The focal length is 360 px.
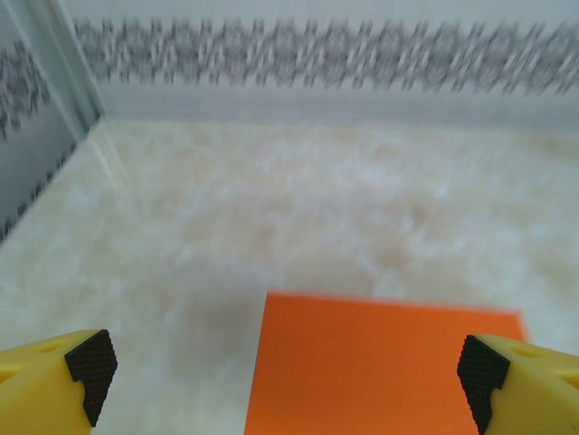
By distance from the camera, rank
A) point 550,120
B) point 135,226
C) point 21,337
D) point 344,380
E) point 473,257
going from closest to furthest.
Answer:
point 344,380, point 21,337, point 473,257, point 135,226, point 550,120

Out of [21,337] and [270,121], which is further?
[270,121]

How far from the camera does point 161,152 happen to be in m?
0.412

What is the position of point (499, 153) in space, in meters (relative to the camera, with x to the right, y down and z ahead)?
(0.244, -0.075, 0.397)

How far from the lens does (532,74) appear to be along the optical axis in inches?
15.98

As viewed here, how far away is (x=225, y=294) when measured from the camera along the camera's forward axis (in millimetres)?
282

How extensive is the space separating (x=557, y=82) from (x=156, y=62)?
1.571 feet

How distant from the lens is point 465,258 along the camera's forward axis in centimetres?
30.0

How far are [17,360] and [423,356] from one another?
23.7 cm

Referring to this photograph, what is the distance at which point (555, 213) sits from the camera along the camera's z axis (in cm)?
33.2

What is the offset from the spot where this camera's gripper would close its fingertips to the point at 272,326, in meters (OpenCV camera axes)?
(-0.009, 0.044, 0.168)

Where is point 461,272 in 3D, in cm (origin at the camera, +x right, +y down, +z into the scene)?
(14.6, 4.2, 29.0)

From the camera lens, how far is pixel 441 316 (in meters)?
0.264

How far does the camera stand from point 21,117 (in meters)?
0.393

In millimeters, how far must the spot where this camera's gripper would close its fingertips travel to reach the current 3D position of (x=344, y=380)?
162

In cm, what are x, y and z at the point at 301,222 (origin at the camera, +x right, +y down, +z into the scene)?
(1.7, 0.2, 33.3)

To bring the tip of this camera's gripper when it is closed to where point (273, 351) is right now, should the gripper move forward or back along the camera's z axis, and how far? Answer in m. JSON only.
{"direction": "forward", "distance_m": 0.156}

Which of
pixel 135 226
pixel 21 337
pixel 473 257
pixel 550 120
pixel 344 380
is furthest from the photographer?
pixel 550 120

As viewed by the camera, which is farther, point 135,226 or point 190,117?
point 190,117

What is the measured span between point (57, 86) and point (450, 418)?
0.526 metres

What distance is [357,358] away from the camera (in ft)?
0.801

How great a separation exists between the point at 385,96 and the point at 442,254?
23.1 centimetres

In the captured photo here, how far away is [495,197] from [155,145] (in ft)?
1.232

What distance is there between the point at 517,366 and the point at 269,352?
0.640ft

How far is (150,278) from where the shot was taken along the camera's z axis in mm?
294

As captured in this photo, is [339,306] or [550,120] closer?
[339,306]

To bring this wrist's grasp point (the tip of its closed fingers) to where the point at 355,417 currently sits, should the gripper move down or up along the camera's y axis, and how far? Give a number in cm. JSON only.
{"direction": "down", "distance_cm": 8.8}
